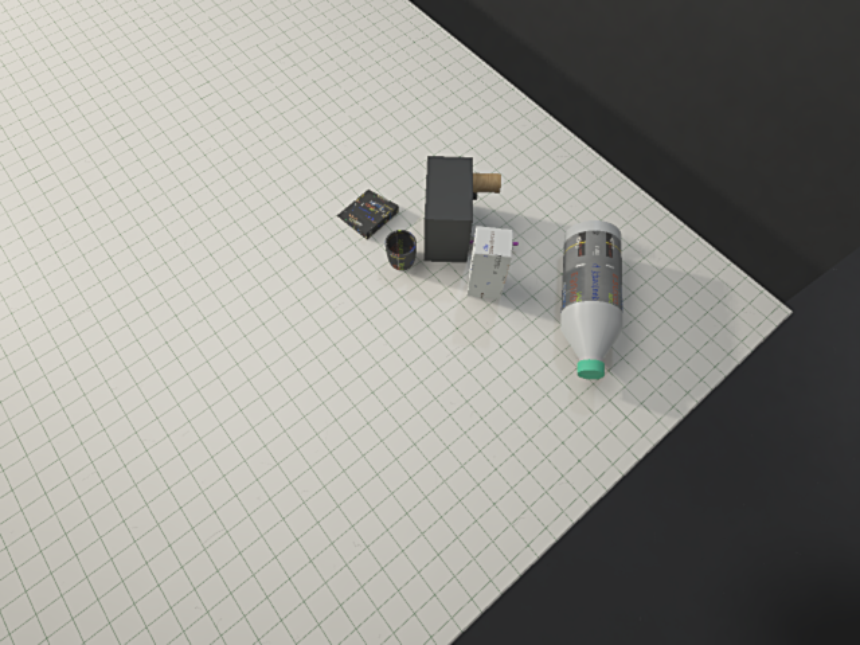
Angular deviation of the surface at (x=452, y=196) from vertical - 90 deg
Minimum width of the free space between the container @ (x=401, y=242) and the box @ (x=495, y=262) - 7.1 centimeters
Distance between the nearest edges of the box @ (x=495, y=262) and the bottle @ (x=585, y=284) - 7.1 centimeters
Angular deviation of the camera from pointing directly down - 25 deg
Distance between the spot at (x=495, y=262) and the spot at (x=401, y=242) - 15.1 centimeters
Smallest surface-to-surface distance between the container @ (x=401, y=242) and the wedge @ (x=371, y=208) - 3.7 centimeters
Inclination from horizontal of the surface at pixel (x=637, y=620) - 0 deg
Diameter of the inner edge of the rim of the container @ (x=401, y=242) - 3.5 centimeters
